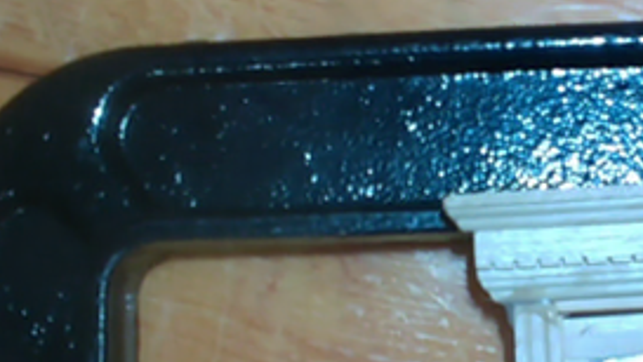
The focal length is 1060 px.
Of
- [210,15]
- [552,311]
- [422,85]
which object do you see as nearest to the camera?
[552,311]

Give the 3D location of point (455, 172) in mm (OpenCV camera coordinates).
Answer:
(29, -2, 229)

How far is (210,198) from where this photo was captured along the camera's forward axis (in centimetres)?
23.7

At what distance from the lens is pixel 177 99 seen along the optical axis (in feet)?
0.791

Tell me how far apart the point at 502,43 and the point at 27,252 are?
0.365 ft

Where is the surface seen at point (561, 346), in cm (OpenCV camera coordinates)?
(4.9, 3.4, 21.2)

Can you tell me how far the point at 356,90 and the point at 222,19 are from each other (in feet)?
0.132

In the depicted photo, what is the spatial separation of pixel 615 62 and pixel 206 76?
89mm

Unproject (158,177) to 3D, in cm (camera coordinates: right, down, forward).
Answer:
(-3.4, -0.1, 23.9)

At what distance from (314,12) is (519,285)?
0.275 feet

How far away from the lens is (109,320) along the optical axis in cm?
23.5

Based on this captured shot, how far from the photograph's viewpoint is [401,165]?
23.2 cm

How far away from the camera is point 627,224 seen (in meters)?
0.205

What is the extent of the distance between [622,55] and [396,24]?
0.176ft

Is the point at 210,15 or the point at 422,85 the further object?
the point at 210,15

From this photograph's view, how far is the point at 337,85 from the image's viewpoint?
0.775 feet

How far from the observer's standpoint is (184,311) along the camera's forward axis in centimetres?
24.8

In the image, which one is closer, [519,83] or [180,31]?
[519,83]

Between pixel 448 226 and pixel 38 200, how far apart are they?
0.289 feet

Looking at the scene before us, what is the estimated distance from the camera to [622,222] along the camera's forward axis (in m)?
0.205

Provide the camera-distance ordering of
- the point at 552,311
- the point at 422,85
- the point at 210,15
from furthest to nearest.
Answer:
the point at 210,15, the point at 422,85, the point at 552,311

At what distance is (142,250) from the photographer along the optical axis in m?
0.237
